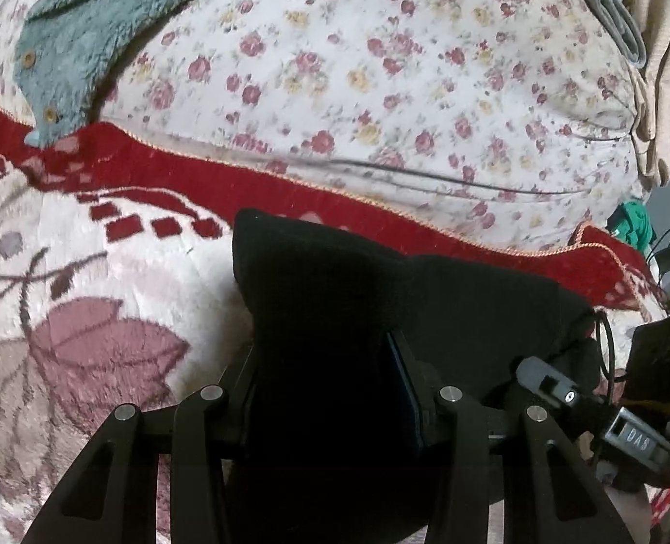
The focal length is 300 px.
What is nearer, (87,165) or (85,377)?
(85,377)

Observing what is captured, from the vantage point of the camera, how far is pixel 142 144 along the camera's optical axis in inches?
10.13

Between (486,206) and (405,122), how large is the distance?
0.159m

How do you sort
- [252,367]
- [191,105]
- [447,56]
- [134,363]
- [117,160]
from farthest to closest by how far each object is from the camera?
1. [447,56]
2. [191,105]
3. [117,160]
4. [134,363]
5. [252,367]

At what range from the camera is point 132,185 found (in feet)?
0.684

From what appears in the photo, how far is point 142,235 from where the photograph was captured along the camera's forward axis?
0.569 ft

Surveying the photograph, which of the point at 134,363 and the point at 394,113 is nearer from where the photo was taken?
the point at 134,363

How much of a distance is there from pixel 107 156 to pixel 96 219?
10.9cm

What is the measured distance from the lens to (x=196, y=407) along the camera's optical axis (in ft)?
0.229

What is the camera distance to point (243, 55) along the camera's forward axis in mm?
239

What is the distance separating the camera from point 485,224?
0.372m

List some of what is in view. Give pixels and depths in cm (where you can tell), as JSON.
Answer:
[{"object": "black pants", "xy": [333, 289]}, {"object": "teal fleece garment", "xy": [105, 23]}, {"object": "rose-print quilt", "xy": [406, 71], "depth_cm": 28.0}]

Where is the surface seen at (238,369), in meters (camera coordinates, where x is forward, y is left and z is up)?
(0.091, 0.032, -0.032)

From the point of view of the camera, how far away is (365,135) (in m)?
0.294

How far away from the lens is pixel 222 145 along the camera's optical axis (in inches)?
11.06

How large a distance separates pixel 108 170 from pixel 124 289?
153mm

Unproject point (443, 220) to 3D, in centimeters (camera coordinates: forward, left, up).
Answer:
(36.4, -13.9, 6.5)

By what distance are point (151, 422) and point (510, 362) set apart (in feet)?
0.593
